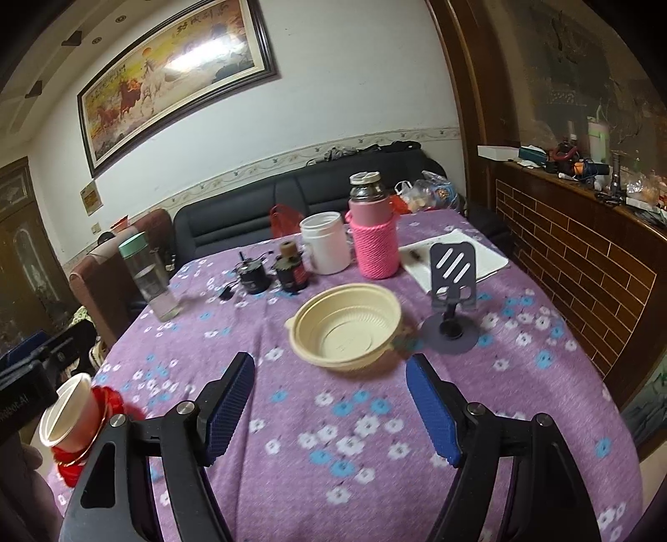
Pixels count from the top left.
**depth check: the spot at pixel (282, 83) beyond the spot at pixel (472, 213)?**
Yes

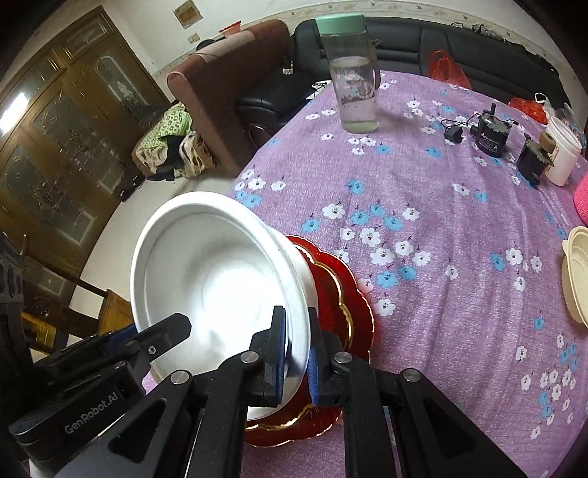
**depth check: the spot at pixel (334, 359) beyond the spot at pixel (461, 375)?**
No

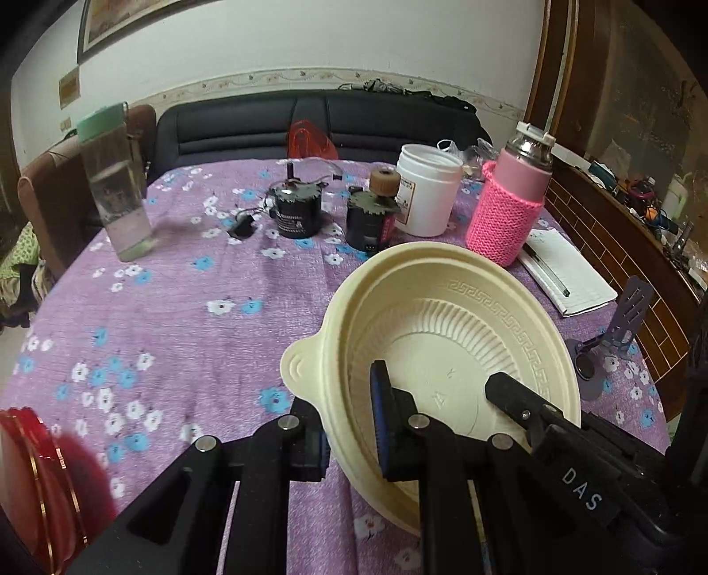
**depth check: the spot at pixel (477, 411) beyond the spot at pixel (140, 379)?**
No

